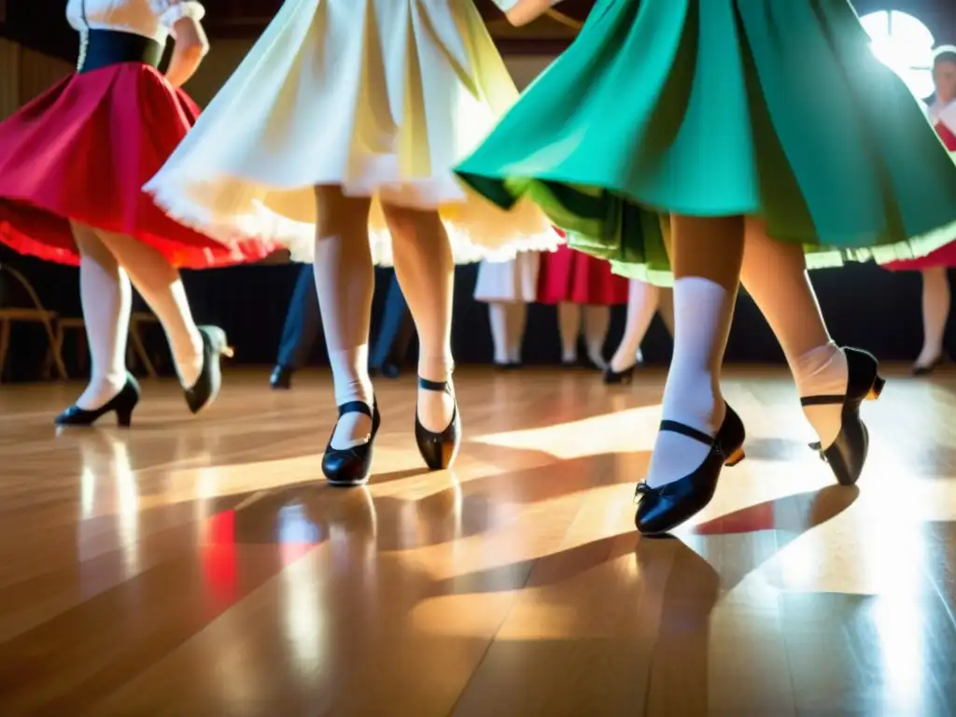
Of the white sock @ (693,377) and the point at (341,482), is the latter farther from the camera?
Yes.
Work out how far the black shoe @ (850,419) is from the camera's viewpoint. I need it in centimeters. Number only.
293.2
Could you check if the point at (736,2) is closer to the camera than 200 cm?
No.
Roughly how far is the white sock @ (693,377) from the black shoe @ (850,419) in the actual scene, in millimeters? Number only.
432
